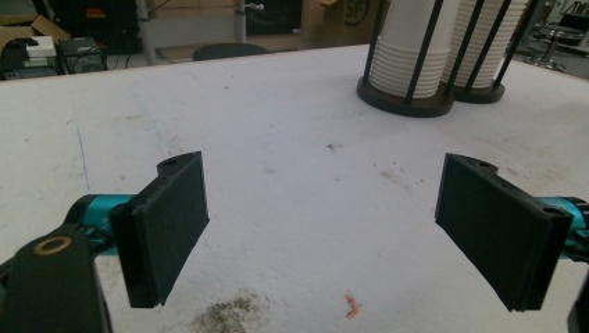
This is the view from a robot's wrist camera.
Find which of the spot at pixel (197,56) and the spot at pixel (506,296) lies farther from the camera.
the spot at pixel (197,56)
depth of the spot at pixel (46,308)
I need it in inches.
approx. 1.8 inches
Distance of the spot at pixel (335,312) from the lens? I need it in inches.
approx. 5.3 inches
